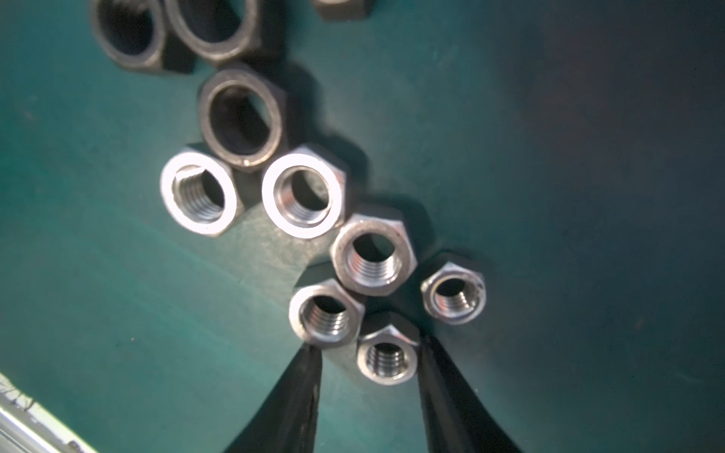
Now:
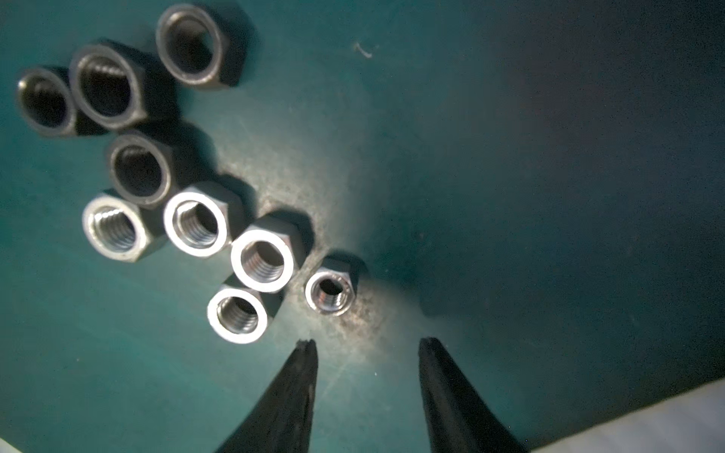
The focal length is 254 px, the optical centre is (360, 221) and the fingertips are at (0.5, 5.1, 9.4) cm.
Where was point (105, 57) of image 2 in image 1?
out of view
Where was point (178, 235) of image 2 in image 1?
[278, 208]
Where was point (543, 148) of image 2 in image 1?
out of view
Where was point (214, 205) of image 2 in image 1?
[330, 173]
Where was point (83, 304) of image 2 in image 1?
[144, 280]
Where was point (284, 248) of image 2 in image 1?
[398, 239]
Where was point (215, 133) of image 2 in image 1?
[328, 81]
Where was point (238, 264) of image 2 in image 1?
[342, 253]
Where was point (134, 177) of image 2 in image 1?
[228, 130]
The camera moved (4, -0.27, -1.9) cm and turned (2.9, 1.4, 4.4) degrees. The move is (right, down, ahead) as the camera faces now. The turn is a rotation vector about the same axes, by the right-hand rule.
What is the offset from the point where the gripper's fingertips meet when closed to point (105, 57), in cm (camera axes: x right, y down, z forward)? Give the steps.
Match in image 1: out of view, so can't triangulate
Depth ≈ 7.8 cm
Right of the camera ≈ -7.8 cm
Down from the camera ≈ -4.7 cm
From the fingertips = (right, down, depth) - fingertips = (-7.8, -4.7, 7.8) - (0.5, 5.1, 9.4) = (-8.3, -9.8, -1.6) cm
If I closed now, would that point be between the fingertips? no
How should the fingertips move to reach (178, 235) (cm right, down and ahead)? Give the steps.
Match in image 1: (278, 208)
Lens distortion: small
Without the rotation = (278, 208) rotated by (-2.9, -1.4, -4.4) degrees = (271, 227)
Parallax in x = 271 - 178 = 93 px
Pixels from centre = 271 - 360 = -89 px
Depth = (focal length * move right - pixels from centre * move ahead) / parallax = (254 * 4 - (-89) * (-1.9)) / 93 = (1016 - 169.1) / 93 = 846.9 / 93 = 9.1 cm
Right of the camera = (x - centre x) * depth / focal length = (178 - 360) * 9.1 / 254 = -6.5 cm
Down from the camera = (y - centre y) * depth / focal length = (235 - 221) * 9.1 / 254 = 0.5 cm
From the fingertips = (right, down, depth) - fingertips = (-6.5, 0.5, 9.1) - (0.5, 5.1, 9.4) = (-7.0, -4.6, -0.3) cm
If I closed now, would that point be between the fingertips? no
